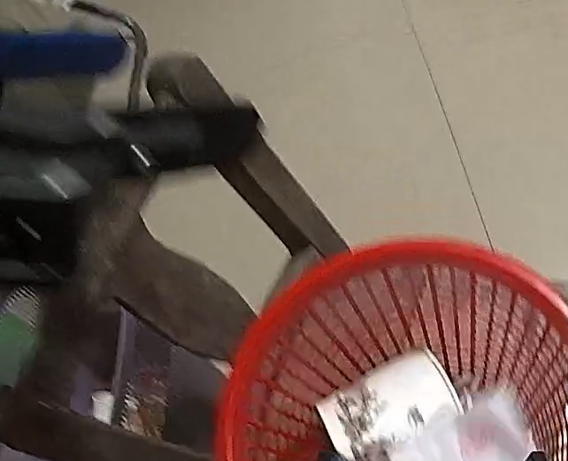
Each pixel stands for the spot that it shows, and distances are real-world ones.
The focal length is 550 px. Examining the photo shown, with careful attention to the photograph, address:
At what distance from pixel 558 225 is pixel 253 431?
1.997 feet

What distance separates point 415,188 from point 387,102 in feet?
0.648

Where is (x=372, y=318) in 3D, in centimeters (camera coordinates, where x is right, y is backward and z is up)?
(5.5, -33.8, -5.6)

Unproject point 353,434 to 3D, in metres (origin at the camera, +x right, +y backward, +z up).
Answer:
(0.040, -0.316, -0.125)

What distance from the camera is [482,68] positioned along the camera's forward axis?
913 mm

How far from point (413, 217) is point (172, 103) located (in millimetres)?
545

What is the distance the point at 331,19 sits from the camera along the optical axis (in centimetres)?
110.7

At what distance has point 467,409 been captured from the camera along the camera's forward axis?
0.295 metres

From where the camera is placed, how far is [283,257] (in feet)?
2.758

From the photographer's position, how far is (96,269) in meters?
0.304

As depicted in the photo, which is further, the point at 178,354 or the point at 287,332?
the point at 178,354

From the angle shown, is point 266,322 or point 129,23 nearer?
point 266,322

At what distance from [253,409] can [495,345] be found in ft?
0.521

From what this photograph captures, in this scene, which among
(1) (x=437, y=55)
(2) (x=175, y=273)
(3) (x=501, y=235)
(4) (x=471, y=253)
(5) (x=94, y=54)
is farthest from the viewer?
(1) (x=437, y=55)

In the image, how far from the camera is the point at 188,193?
972 millimetres

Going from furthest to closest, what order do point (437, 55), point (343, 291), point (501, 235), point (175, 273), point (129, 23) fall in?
point (129, 23) → point (437, 55) → point (501, 235) → point (175, 273) → point (343, 291)

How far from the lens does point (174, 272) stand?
0.354 m

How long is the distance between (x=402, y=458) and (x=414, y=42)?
880 mm

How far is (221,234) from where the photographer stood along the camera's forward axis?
2.955 feet

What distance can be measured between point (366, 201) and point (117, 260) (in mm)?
578

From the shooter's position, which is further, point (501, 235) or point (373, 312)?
point (501, 235)

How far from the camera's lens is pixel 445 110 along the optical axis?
888mm

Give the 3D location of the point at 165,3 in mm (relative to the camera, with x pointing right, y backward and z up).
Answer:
(-351, -1377, 618)
